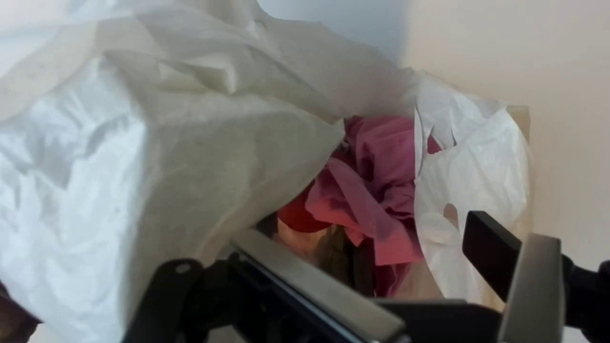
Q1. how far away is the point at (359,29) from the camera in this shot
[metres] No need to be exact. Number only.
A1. 0.31

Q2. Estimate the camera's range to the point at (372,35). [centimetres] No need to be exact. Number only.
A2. 31

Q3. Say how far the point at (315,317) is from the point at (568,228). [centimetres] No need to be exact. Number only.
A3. 51

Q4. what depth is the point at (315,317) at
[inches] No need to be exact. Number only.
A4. 3

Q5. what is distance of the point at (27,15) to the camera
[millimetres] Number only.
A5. 253

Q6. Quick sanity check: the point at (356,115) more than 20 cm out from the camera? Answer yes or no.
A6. yes

